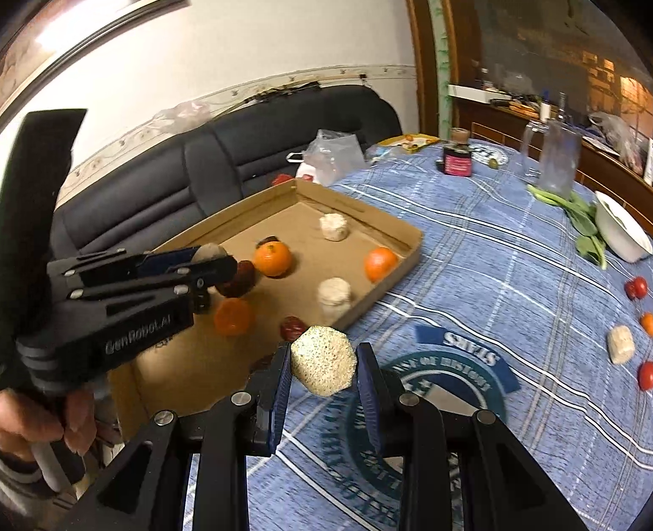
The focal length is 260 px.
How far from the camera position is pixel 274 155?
1.010m

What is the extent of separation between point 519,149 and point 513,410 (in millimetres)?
1082

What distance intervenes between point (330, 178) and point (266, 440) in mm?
768

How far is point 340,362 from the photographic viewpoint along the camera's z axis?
0.106 metres

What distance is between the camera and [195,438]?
0.193 ft

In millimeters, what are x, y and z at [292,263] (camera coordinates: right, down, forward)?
(-35, -2, 272)

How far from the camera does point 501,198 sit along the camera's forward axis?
0.342 meters

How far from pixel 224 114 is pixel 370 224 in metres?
1.076

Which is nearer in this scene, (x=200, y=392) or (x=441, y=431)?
(x=441, y=431)

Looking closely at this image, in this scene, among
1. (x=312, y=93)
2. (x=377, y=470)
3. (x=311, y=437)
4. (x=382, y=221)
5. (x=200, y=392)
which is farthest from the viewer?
(x=312, y=93)

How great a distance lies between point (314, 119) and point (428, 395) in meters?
1.167

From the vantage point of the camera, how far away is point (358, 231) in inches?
12.05

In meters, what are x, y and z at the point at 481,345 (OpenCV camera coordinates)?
(0.130, 0.065, 0.183)

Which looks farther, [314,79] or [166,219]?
[314,79]

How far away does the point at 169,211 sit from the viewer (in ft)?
2.943

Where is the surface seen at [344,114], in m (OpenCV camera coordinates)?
(0.086, -0.720, 1.085)

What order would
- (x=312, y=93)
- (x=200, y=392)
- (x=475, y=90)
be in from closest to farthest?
(x=200, y=392) < (x=475, y=90) < (x=312, y=93)

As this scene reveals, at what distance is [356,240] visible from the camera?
0.296 m

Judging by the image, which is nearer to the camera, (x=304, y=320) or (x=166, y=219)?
(x=304, y=320)

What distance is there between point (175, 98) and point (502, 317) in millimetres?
1363

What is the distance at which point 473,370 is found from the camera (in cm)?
16.8

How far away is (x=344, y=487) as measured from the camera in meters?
0.121

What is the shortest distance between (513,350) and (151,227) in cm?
114.1
